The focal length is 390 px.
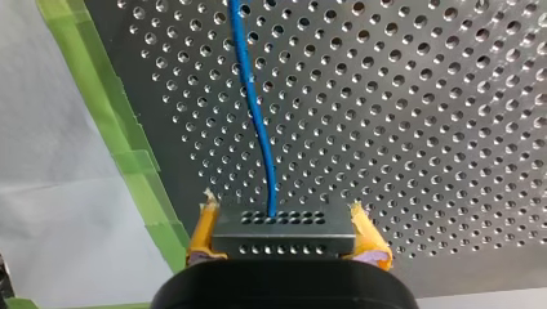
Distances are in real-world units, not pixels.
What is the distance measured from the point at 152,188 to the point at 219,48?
6.60 inches

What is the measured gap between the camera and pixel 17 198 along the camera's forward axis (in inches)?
17.59

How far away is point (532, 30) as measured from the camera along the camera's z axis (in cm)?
27.0

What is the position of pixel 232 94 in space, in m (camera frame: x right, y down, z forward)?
(-0.036, -0.060, 0.327)

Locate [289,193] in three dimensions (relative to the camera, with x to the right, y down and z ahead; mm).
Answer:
(14, 28, 380)

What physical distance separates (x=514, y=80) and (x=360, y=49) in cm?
11.9

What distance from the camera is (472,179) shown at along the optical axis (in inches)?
13.48

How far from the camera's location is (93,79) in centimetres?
33.6

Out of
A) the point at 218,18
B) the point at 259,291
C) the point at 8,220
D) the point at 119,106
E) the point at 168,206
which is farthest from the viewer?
the point at 8,220

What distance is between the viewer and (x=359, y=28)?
285 mm

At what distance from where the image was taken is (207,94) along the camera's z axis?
1.082ft

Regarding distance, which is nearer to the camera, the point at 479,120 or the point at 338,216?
the point at 338,216

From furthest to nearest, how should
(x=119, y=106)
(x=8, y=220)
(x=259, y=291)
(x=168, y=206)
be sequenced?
(x=8, y=220) → (x=168, y=206) → (x=119, y=106) → (x=259, y=291)

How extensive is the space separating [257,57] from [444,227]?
9.44 inches

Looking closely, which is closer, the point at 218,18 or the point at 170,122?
the point at 218,18

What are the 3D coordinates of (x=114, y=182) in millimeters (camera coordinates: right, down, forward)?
(-166, 17, 401)

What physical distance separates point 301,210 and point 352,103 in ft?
0.702

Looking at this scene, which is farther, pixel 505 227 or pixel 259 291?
pixel 505 227

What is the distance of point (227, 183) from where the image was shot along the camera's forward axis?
380 millimetres

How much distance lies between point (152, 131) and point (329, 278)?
311 mm

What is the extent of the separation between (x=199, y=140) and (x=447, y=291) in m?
0.309

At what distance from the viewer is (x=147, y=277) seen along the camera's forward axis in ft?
1.582

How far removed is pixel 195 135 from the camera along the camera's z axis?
35.4 cm
